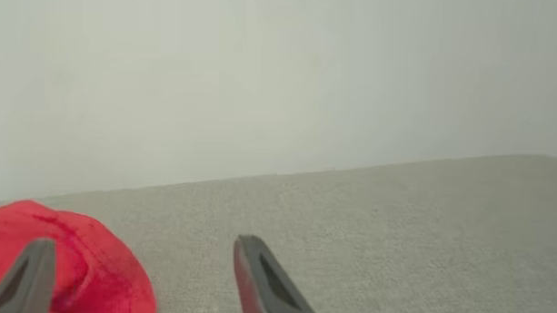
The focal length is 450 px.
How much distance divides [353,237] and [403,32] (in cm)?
33.3

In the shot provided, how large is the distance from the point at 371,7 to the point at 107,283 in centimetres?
46.4

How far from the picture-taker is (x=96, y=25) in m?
0.536

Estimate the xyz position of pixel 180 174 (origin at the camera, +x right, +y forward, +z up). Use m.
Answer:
(-0.133, 0.607, -0.022)

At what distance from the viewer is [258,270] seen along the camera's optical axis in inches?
3.80

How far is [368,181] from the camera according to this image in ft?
1.420

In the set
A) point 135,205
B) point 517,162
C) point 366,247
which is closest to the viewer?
point 366,247

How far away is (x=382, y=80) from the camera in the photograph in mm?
605

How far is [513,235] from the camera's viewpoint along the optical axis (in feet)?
1.116

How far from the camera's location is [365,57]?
59.3 centimetres

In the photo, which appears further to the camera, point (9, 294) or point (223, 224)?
point (223, 224)

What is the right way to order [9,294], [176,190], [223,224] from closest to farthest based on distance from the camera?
[9,294]
[223,224]
[176,190]

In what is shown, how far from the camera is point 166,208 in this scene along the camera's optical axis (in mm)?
389

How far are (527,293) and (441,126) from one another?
0.371 m

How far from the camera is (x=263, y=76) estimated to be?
1.913 feet

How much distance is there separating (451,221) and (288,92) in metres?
0.290

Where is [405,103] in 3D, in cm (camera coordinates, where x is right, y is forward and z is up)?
(14.8, 61.7, 6.0)

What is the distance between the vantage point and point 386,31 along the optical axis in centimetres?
58.7

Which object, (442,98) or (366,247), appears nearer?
(366,247)

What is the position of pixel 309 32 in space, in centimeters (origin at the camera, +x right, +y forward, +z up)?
(3.0, 57.5, 14.2)

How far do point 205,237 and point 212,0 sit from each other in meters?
0.322

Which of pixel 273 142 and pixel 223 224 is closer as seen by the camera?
pixel 223 224

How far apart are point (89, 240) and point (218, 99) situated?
1.253 ft
